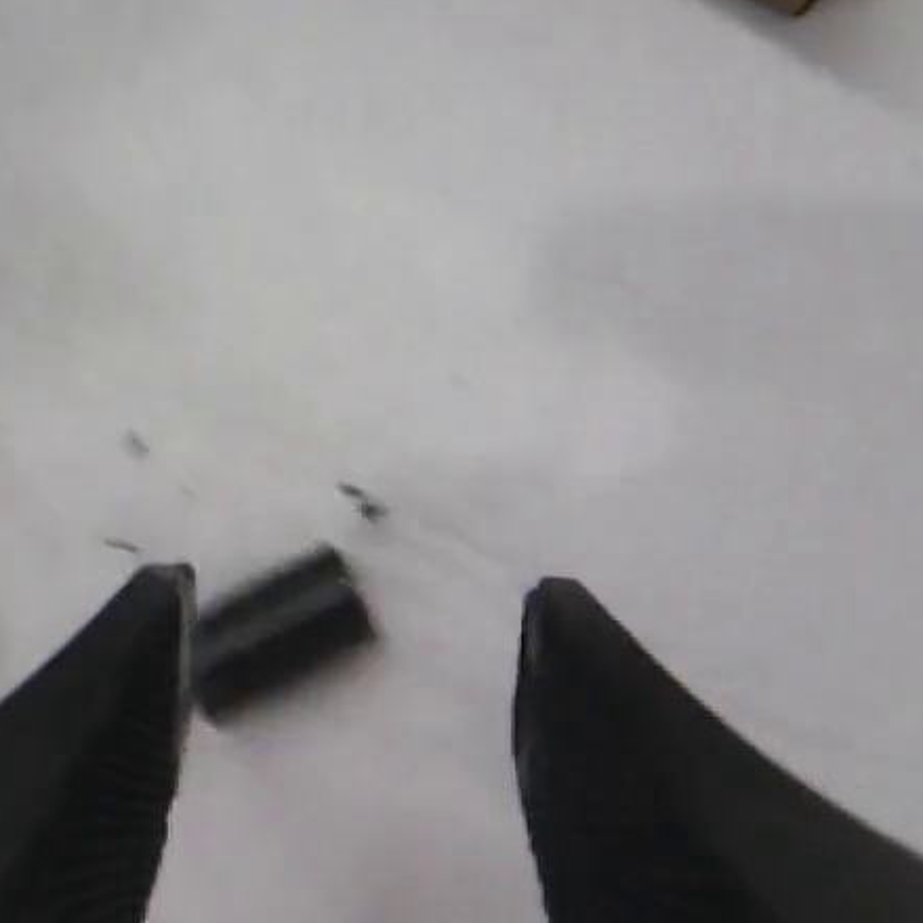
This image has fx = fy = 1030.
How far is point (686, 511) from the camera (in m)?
0.192
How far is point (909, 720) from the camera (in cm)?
18.5
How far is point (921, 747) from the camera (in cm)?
18.4
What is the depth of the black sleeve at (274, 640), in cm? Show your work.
True size ≈ 2.0 cm
Edges: (246, 582), (296, 684)
Size in pixels = √((296 - 246)² + (684 - 582)²) = 114 px
Distance = focal length · true size / size in pixels = 1030 · 2.0 / 114 = 18.1 cm
